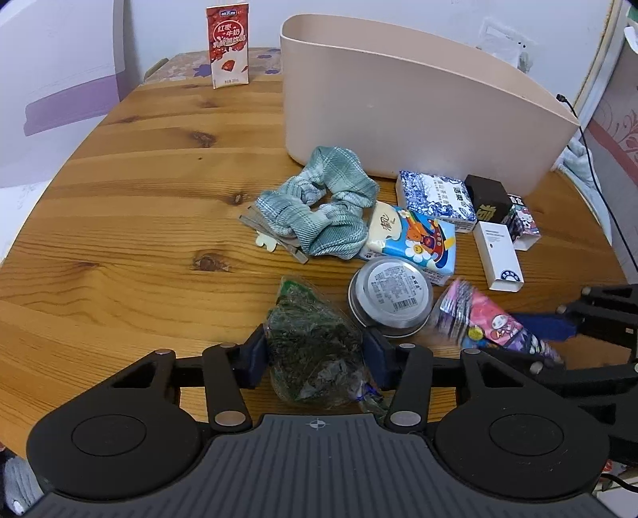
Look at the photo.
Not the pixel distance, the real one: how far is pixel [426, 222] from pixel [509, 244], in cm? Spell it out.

eight centimetres

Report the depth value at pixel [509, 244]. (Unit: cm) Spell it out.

twenty-one centimetres

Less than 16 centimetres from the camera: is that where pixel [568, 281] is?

no

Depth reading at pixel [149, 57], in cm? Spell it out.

forty-eight centimetres

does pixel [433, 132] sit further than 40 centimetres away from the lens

no

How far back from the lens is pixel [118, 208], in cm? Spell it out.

twenty-one centimetres

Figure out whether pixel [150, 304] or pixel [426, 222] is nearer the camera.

pixel [150, 304]

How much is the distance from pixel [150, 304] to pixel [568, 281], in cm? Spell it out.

thirty-six centimetres

